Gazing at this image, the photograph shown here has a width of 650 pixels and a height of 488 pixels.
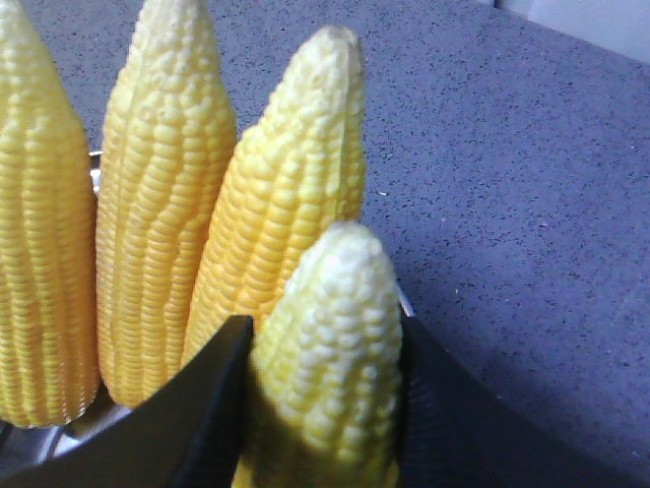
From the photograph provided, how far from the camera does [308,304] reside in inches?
3.65

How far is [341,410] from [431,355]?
0.02 m

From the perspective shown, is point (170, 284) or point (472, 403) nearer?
point (472, 403)

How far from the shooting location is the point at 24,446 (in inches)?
9.00

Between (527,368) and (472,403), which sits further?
(527,368)

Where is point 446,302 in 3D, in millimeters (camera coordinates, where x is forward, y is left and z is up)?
(304, -73, -45)

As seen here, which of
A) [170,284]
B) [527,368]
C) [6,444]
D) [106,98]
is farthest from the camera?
[106,98]

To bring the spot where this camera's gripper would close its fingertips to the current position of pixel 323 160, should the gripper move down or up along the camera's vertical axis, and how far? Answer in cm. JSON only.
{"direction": "up", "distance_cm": 4.7}

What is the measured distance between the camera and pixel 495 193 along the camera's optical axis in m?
0.34

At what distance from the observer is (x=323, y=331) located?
9.1 cm

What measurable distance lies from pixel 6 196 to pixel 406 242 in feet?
0.75

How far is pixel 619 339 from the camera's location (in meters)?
0.28

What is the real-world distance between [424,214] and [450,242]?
0.088 ft

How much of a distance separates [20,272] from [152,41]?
9.5 cm

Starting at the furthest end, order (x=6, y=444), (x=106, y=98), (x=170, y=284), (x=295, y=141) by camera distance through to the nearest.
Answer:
(x=106, y=98) > (x=6, y=444) > (x=170, y=284) > (x=295, y=141)

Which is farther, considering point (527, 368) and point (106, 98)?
point (106, 98)

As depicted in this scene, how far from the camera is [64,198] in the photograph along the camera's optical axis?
166 mm

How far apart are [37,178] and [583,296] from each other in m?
0.28

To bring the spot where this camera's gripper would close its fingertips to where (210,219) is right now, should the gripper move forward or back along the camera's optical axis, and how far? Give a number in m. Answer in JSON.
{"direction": "forward", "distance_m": 0.047}

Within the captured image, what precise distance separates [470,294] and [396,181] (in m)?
0.10

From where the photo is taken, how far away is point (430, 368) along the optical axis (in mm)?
91

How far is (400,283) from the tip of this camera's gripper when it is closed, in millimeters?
197

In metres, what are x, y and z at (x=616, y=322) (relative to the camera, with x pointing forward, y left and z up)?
(0.287, -0.165, -0.054)

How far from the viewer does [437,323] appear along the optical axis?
11.72 inches

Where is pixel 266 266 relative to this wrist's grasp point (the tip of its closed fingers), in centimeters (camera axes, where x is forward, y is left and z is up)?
(1.7, 1.6, 1.9)

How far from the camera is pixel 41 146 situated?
15.4cm

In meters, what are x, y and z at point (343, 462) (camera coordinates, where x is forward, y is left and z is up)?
(0.101, -0.004, -0.047)
